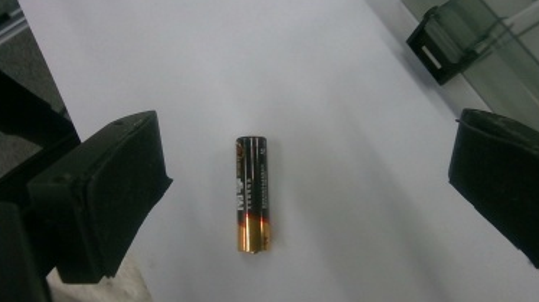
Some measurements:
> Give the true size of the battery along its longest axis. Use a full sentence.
The object referred to as the battery is roughly 4.9 cm long.
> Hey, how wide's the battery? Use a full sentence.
The real width of the battery is roughly 1.3 cm.
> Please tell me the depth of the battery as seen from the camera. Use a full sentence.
The camera is separated from the battery by 13.4 cm.
